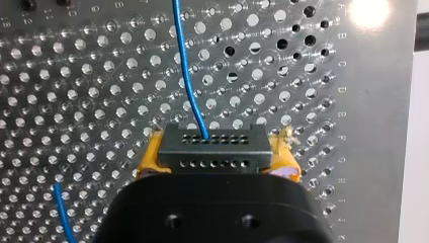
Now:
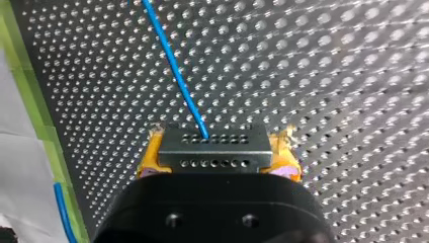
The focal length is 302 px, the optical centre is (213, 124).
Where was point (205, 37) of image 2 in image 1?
out of view
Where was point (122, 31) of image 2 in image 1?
out of view
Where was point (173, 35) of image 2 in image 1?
out of view
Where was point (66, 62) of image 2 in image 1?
out of view
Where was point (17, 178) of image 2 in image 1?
out of view
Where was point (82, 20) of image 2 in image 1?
out of view
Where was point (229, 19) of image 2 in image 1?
out of view
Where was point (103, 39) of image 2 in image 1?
out of view
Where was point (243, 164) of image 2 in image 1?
moved
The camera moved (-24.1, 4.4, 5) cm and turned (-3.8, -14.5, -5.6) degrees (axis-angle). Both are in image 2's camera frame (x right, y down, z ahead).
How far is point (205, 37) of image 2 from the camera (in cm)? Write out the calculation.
In image 1: out of view, so can't triangulate
Depth by eye ~ 32.9 cm
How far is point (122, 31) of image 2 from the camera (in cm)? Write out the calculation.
In image 1: out of view, so can't triangulate
Depth by eye ~ 36.9 cm
